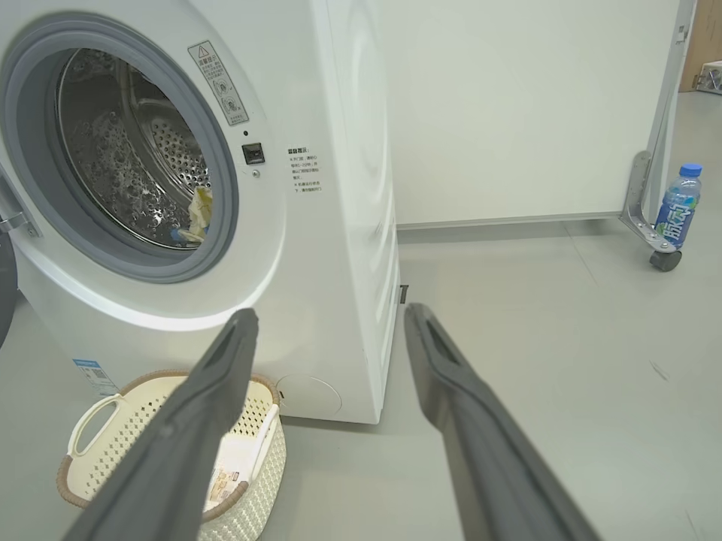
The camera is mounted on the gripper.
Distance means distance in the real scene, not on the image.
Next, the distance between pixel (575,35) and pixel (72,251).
Approximately 41.1 in.
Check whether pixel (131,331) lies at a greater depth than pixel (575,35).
no
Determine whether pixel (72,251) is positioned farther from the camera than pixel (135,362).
no
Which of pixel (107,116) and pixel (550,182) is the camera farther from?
Pixel (550,182) is more distant.
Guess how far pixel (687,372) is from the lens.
I'd say 25.1 in.
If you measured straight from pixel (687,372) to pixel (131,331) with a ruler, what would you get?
It comes to 35.9 in.
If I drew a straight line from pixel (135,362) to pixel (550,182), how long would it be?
My estimate is 40.1 in.
